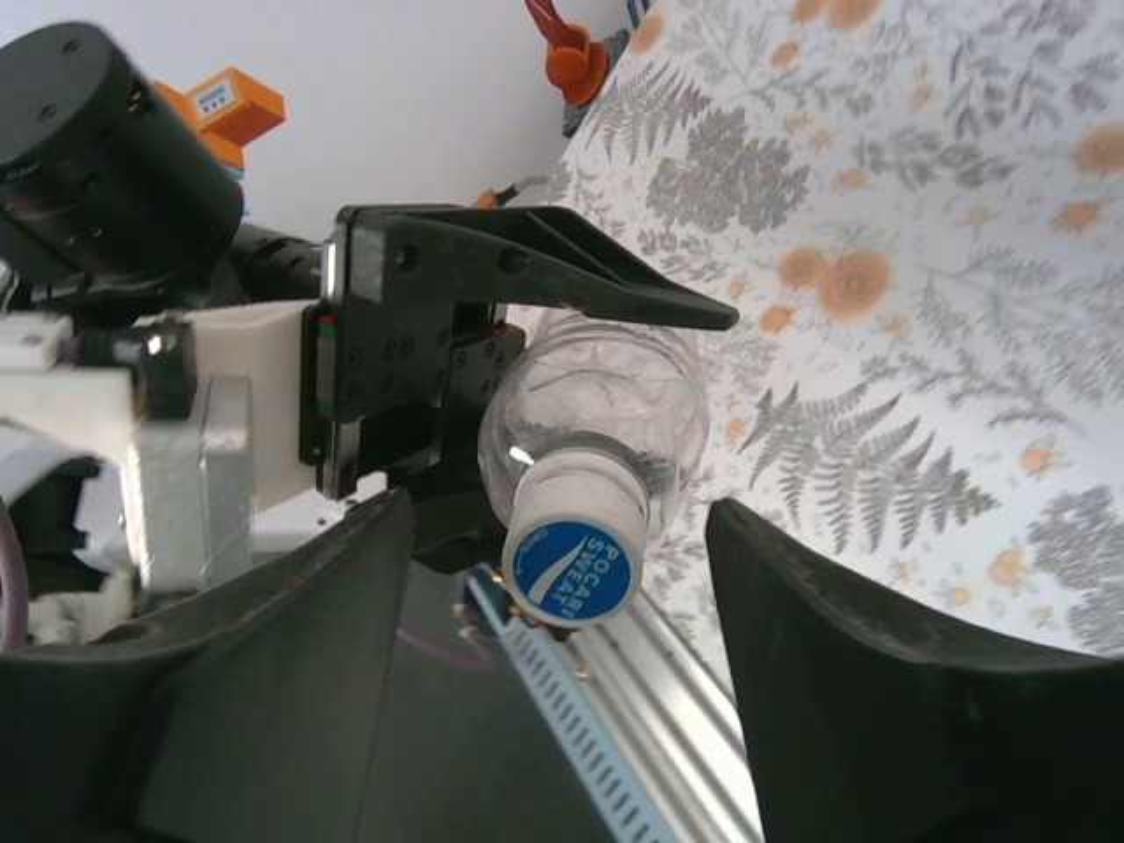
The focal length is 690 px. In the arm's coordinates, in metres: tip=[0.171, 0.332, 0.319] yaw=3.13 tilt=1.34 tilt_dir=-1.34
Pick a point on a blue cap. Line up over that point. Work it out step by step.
Blue cap: at (575, 564)
Going straight down, the gripper lands at: (600, 518)
Error right in the picture ≈ -0.009 m
Error up in the picture ≈ -0.010 m
Picture right, in the arm's axes = (cos(yaw), sin(yaw)) = (cos(3.13), sin(3.13)) = (-1.000, 0.012)
Picture up, in the arm's axes = (-sin(yaw), cos(yaw)) = (-0.012, -1.000)
Move = error right × picture right + error up × picture up = -0.009 × (-1.000, 0.012) + (-0.010) × (-0.012, -1.000) = (0.009, 0.010) m
New position = tip + move = (0.171, 0.332) + (0.009, 0.010) = (0.180, 0.342) m
Length of the move = √(0.009² + 0.010²) = 0.013 m
Lined up before moving (within 0.02 m)? 0.013 < 0.02, so yes
